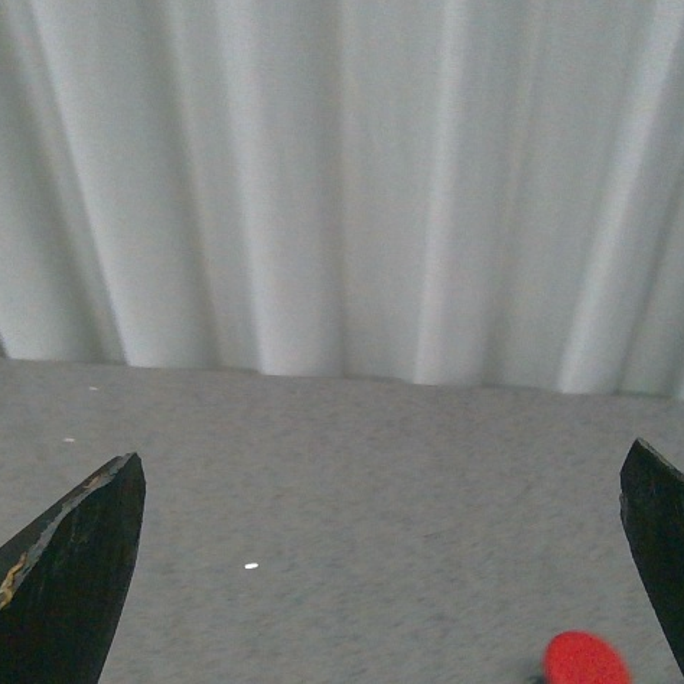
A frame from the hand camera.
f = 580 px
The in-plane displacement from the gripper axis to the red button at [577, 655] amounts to 11 cm to the right and 20 cm down.
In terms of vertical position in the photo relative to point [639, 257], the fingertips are further down.
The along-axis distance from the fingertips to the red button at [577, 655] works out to 8 cm.
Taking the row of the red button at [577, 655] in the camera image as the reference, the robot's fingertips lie above it.
